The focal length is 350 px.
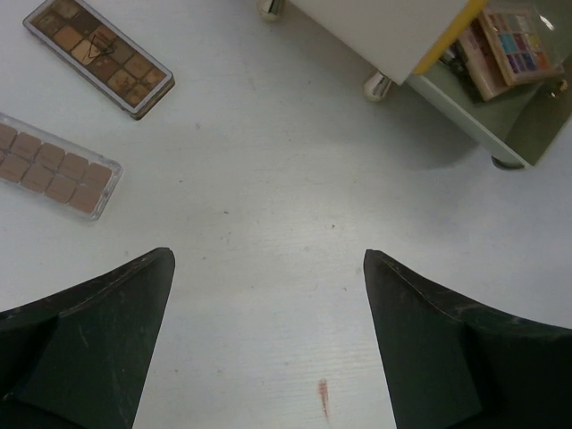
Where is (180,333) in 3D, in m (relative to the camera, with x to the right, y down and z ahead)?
(-0.081, 0.094, 0.285)

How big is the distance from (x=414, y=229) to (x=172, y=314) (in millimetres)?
223

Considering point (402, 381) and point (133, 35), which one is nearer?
point (402, 381)

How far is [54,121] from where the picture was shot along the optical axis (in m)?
0.300

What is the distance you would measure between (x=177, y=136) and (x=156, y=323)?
0.214m

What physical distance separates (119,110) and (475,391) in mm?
327

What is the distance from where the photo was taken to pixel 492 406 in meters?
0.064

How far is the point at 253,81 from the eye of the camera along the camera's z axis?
0.324 metres

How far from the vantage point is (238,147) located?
0.314 meters

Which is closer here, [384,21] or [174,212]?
[384,21]

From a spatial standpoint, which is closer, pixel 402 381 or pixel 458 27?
pixel 402 381

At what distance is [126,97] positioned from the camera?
11.90 inches

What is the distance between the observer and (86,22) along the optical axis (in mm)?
309

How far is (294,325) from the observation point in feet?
0.969

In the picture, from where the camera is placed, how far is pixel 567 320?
32.0 centimetres

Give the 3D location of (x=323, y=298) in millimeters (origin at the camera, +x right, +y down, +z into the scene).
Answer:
(38, 69, 301)

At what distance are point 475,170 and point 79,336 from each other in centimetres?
35.2
